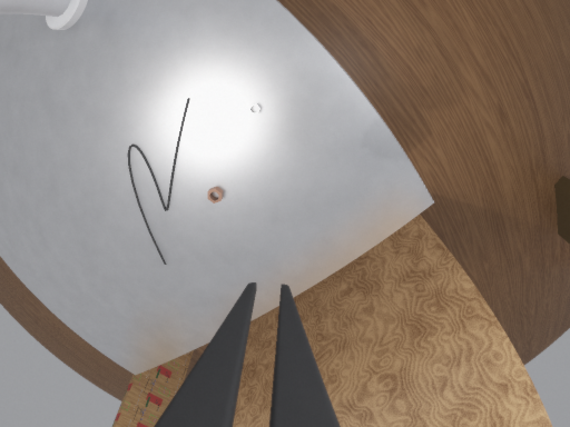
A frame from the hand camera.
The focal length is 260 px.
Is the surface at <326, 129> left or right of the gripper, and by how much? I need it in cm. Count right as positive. 5
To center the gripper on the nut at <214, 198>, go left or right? left
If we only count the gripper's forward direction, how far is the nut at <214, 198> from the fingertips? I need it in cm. 22
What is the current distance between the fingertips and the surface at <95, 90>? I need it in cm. 38
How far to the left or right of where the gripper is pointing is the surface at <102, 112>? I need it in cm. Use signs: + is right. -27
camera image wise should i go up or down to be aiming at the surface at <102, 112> up
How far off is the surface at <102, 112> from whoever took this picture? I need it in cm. 29
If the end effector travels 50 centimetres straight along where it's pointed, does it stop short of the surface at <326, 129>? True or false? False.
